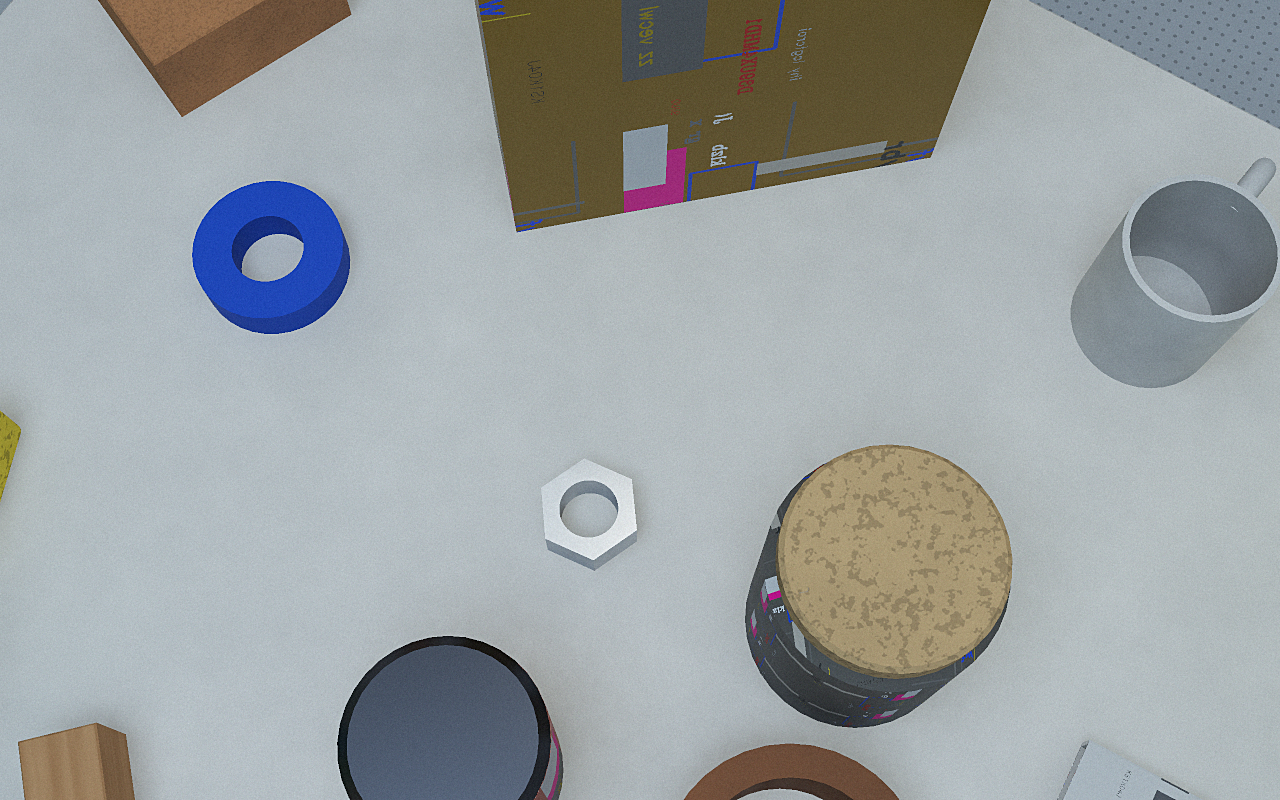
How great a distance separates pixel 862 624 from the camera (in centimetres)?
53.5

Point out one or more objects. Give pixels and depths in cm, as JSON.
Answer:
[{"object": "nut", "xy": [576, 486], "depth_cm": 66.5}]

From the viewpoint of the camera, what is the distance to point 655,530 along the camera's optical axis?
0.68m

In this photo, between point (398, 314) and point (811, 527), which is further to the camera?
point (398, 314)

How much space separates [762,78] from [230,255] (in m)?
0.25

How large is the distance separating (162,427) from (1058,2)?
1165mm

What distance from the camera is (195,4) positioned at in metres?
0.70

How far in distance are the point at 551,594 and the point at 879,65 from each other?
0.26m

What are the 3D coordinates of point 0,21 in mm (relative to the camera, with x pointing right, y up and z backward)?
(-309, 183, -756)

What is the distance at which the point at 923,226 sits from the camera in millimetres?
722

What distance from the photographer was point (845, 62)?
0.63 meters

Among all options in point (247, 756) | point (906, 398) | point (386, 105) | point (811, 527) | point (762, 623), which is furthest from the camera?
point (386, 105)

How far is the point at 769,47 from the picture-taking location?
0.61 metres

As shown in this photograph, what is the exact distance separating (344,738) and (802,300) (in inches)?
11.58

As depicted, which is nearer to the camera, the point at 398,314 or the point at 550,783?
the point at 550,783

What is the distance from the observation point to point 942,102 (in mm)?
683

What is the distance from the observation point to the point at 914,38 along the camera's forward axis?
0.63 m

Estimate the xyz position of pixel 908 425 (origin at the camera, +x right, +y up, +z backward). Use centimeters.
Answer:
(11.9, -1.1, -69.1)
